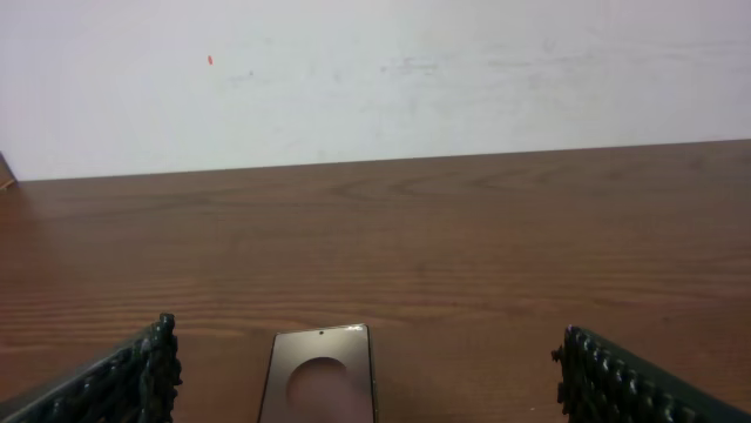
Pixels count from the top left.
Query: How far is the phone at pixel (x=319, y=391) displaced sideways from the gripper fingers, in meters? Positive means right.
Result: -0.041
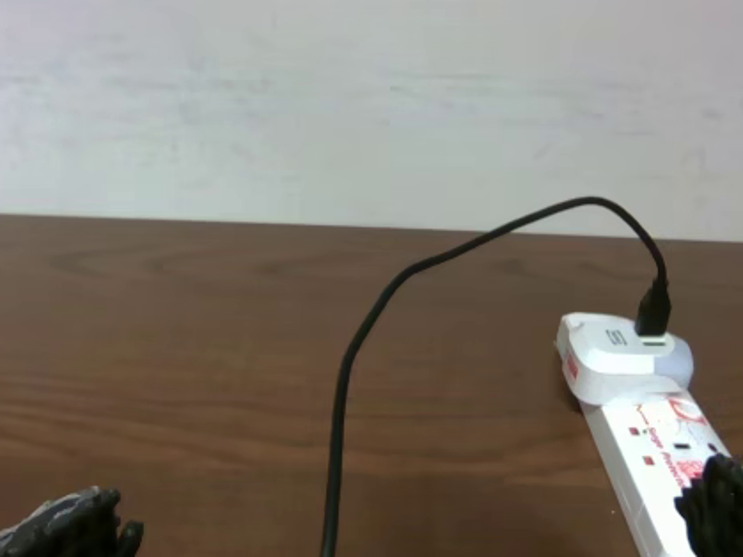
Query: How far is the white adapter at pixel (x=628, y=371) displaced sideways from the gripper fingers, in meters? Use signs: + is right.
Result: 0.138
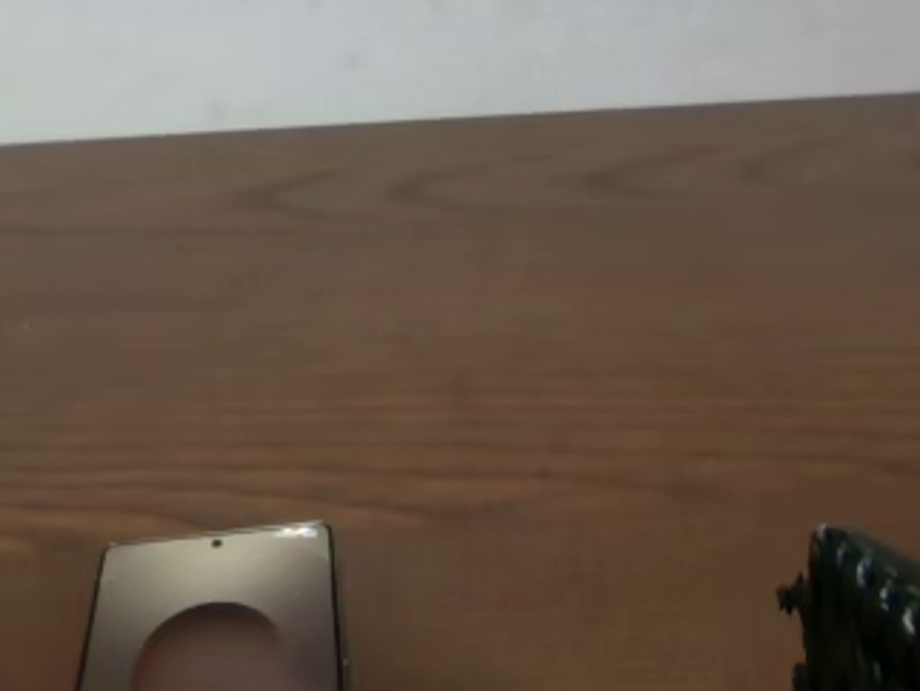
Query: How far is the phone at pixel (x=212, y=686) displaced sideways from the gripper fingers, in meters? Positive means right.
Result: -0.041
